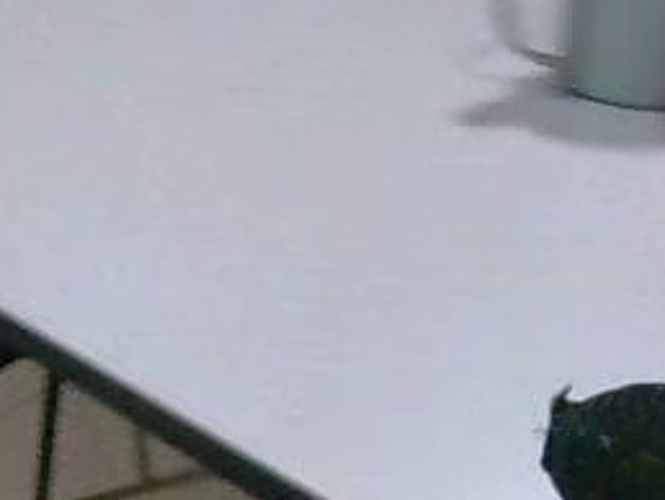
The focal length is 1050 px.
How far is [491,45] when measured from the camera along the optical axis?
532 mm

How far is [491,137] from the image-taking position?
1.483 feet

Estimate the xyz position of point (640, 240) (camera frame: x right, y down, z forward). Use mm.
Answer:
(103, -2, 383)

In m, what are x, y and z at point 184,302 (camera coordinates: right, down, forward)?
(-0.051, 0.018, 0.356)

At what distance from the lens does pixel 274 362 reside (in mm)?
327

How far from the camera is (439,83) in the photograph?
0.497 m

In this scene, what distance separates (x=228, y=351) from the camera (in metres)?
0.333

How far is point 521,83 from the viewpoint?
1.627 ft

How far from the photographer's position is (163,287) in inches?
14.35

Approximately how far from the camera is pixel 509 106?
477 mm

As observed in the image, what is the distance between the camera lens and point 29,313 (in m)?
0.351

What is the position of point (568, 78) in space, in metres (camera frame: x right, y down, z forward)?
(0.099, -0.073, 0.484)
